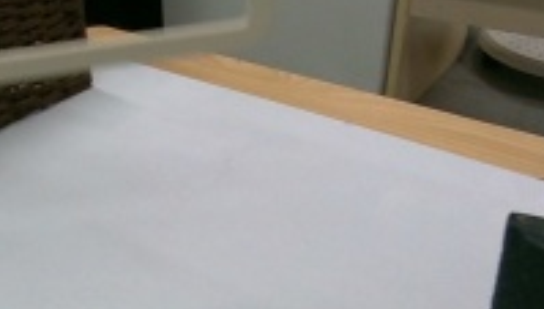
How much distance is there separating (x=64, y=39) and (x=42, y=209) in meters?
0.18

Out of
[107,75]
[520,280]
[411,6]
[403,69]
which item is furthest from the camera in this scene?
[403,69]

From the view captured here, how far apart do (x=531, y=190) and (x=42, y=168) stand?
34.1cm

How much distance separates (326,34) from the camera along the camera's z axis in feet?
5.31

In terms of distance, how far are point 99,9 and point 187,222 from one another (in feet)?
4.44

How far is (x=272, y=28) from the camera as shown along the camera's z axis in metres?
1.67

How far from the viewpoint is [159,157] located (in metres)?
0.45

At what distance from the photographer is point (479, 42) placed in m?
1.94

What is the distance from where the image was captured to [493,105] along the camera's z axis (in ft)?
5.86

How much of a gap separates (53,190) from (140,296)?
0.13m

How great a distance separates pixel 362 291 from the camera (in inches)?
12.99

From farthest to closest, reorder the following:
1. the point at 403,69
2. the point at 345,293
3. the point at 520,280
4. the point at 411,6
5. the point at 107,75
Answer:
the point at 403,69 → the point at 411,6 → the point at 107,75 → the point at 345,293 → the point at 520,280

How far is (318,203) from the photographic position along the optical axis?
1.303 ft

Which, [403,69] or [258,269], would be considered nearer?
[258,269]

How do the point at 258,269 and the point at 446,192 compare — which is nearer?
the point at 258,269

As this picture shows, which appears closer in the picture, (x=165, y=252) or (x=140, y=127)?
(x=165, y=252)

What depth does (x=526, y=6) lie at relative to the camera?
55.03 inches

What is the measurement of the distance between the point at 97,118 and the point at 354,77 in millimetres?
1217

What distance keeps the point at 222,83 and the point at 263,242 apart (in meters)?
0.26

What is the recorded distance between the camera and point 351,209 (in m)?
0.39

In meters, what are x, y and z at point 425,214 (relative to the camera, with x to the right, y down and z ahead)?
(0.094, 0.039, 0.390)

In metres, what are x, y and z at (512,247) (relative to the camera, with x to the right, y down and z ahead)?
(0.036, 0.014, 0.095)

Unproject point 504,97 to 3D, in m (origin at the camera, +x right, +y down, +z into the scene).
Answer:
(0.649, -0.158, 1.827)
